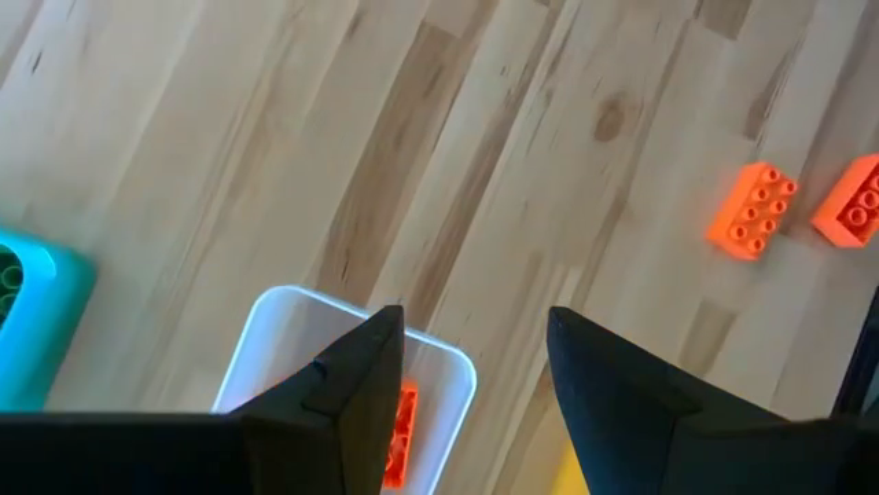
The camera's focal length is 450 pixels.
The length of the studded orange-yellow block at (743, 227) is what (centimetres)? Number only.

6.7

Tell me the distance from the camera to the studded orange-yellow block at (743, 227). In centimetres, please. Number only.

31.7

